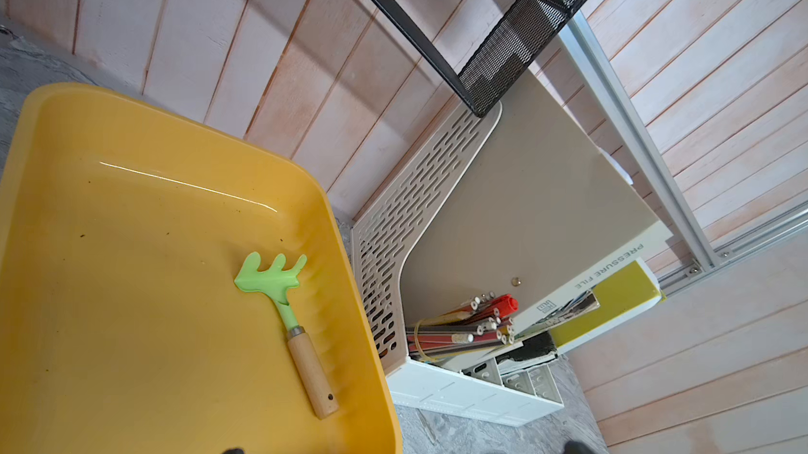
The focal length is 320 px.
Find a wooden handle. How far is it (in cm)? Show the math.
Location: (316, 385)
Edge pixels: (292, 329), (329, 414)
Span in pixels = √((329 - 292)² + (414 - 329)²) = 93 px
Actual span ≈ 8.5 cm
Distance from the camera = focal length · actual span / span in pixels = 320 · 8.5 / 93 = 29.2 cm
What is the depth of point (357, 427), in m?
0.30
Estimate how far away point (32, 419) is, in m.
0.19
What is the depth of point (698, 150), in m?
0.55
